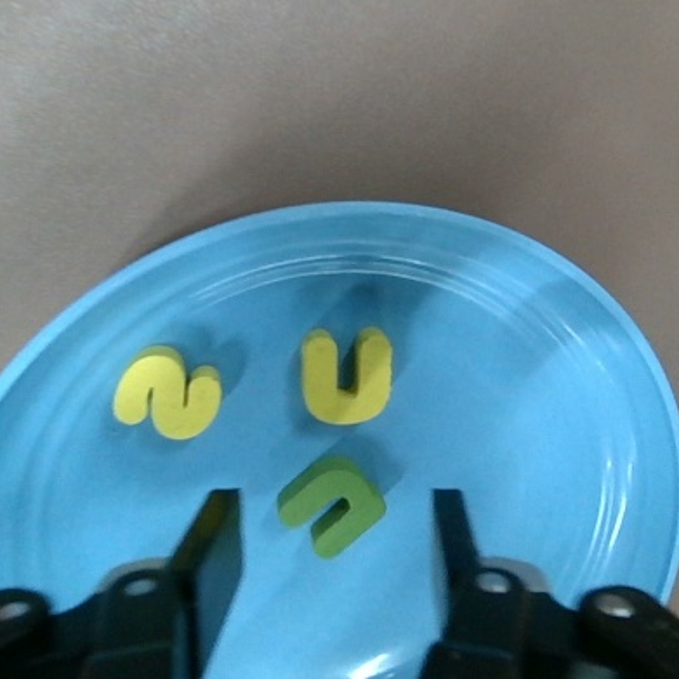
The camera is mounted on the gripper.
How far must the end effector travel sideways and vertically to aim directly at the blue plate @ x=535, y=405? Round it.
Right by 6 centimetres and up by 2 centimetres.
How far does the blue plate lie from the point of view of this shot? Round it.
19 centimetres.
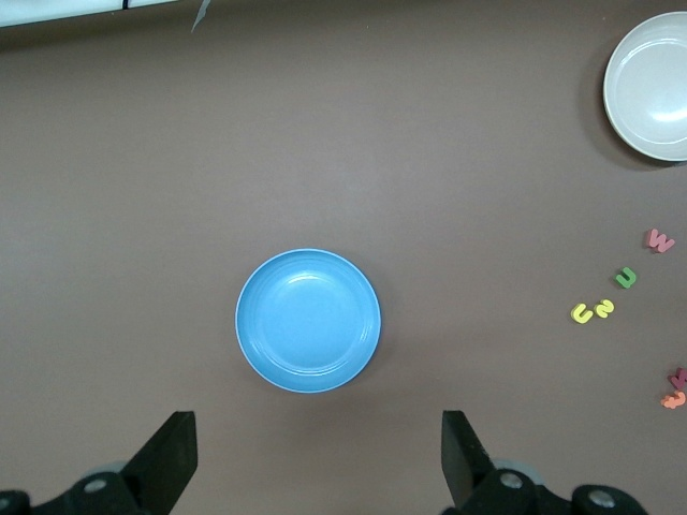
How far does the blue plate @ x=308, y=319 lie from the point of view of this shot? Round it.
58 centimetres.
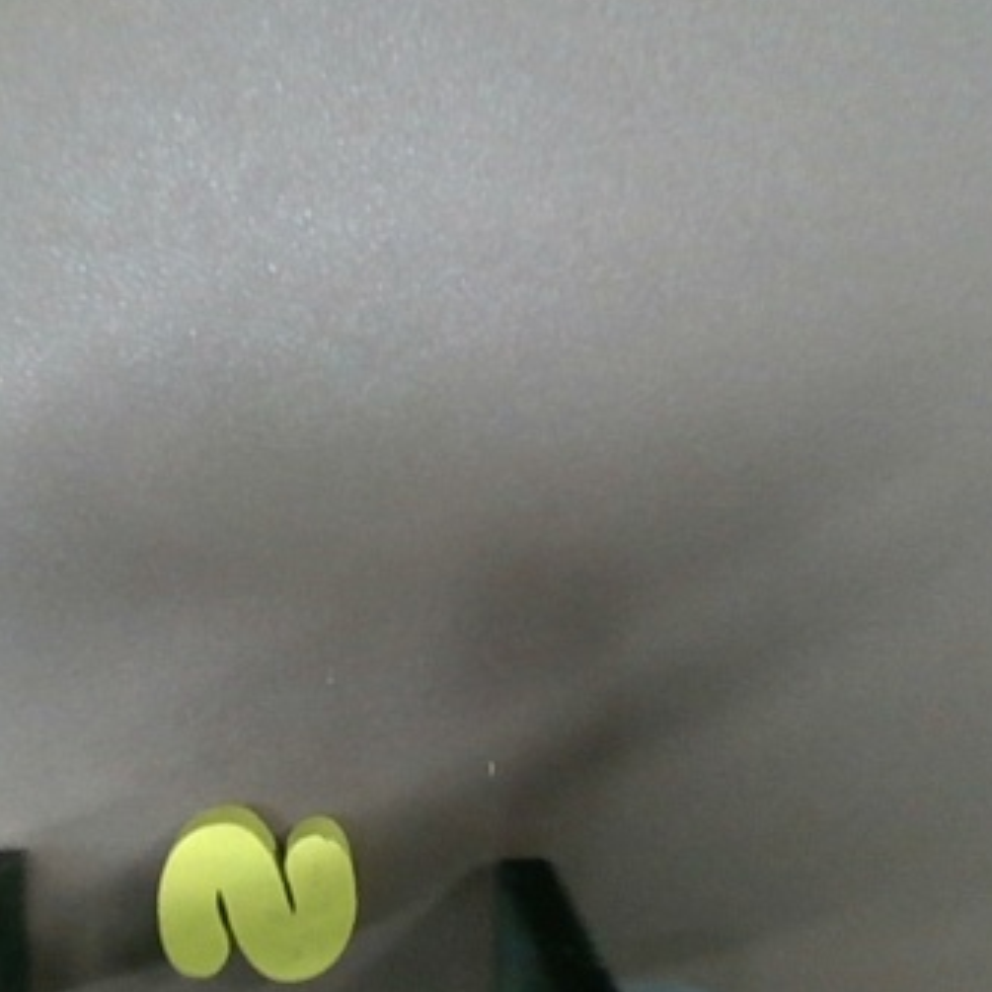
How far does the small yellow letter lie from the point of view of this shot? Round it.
15 centimetres.
